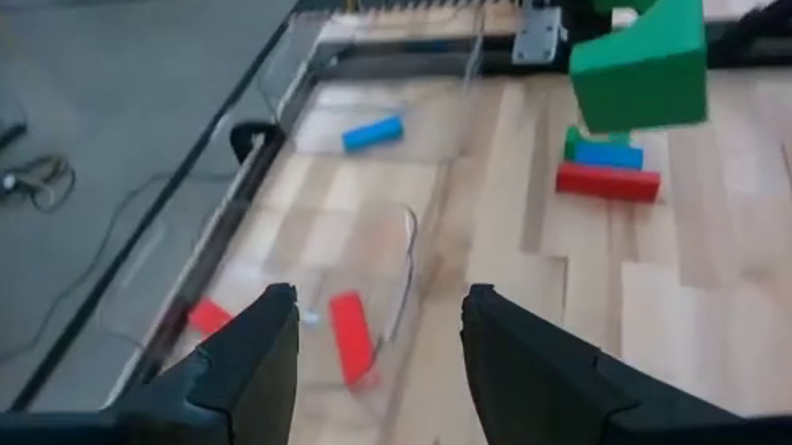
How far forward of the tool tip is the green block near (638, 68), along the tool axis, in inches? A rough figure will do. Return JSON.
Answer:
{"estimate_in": 1}
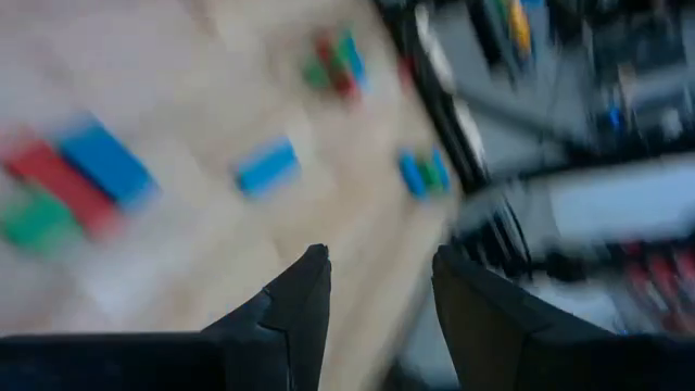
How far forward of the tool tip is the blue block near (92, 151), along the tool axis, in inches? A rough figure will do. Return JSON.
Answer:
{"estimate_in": 5}
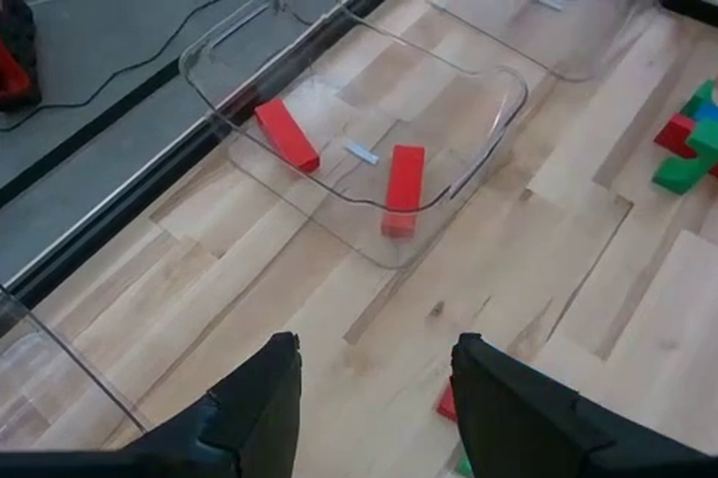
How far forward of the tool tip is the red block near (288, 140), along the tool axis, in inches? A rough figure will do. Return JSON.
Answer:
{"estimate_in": 15}
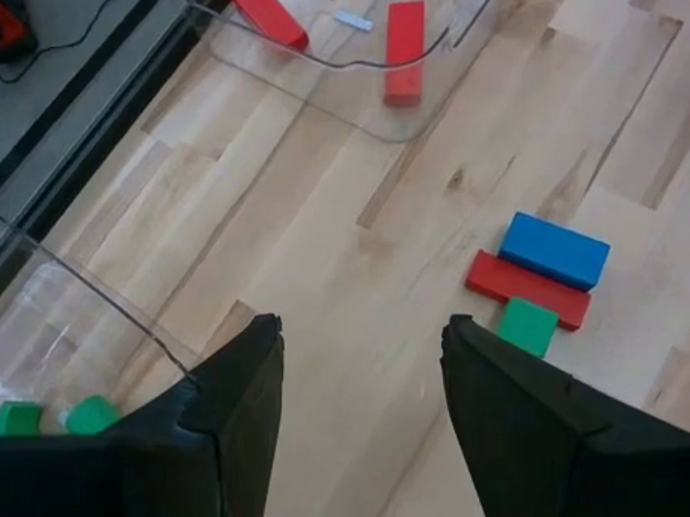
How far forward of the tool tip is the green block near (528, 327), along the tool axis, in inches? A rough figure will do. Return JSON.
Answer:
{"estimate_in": 6}
